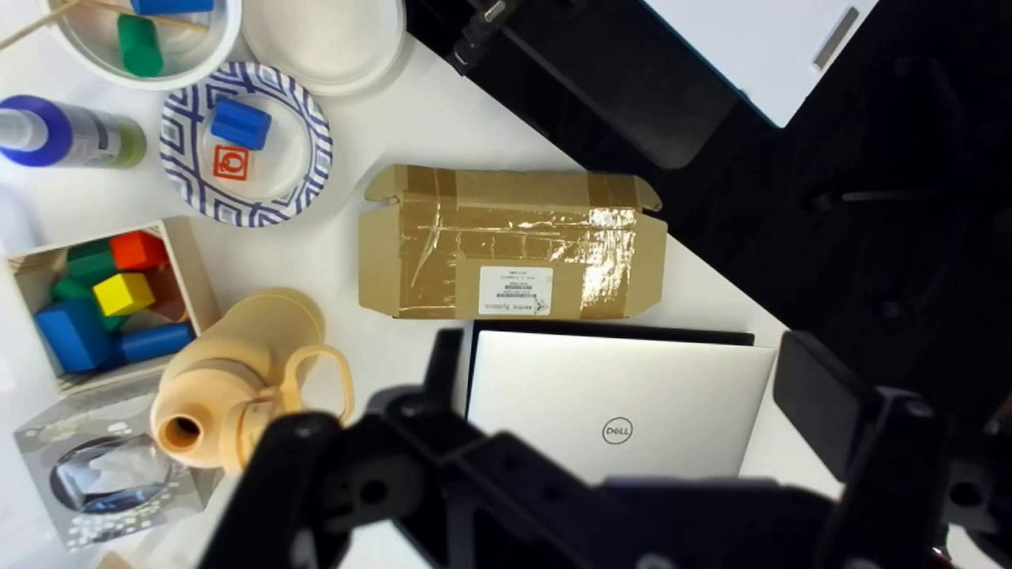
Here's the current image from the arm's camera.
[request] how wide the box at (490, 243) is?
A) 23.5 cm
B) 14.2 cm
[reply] B) 14.2 cm
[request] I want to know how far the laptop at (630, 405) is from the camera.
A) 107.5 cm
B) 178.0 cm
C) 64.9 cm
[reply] C) 64.9 cm
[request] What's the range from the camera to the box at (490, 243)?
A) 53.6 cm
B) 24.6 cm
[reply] A) 53.6 cm
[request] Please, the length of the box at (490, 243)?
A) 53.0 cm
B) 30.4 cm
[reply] B) 30.4 cm
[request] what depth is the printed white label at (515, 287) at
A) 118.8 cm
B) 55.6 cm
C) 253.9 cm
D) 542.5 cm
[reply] B) 55.6 cm
